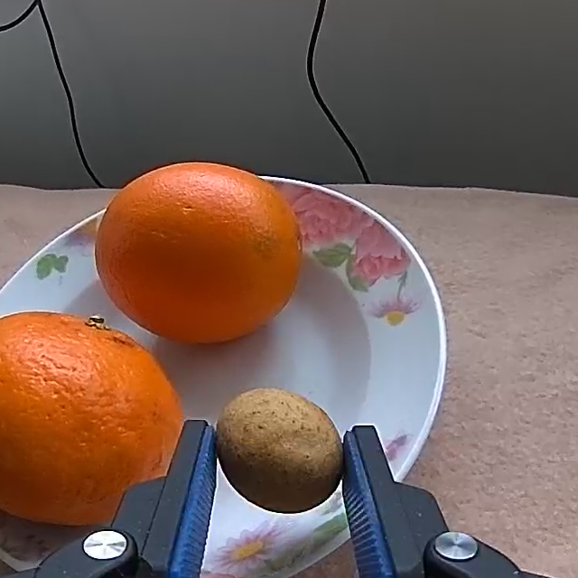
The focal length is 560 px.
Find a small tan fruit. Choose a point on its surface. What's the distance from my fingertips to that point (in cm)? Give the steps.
Where the fingertips would meet: at (277, 452), depth ≈ 12.9 cm
Small tan fruit: at (281, 456), depth ≈ 11.1 cm
Forward = object depth - fingertip depth = 11.1 - 12.9 = -1.8 cm
Right of the fingertips ≈ 0.1 cm
Down from the fingertips ≈ -0.4 cm
Total distance = √(forward² + right² + down²) = √((-1.8)² + 0.1² + (-0.4)²) = 1.8 cm
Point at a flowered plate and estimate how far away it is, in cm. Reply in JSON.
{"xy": [357, 338], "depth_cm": 18.9}
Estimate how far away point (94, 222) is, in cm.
24.1
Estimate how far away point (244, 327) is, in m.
0.190
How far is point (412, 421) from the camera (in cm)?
14.7
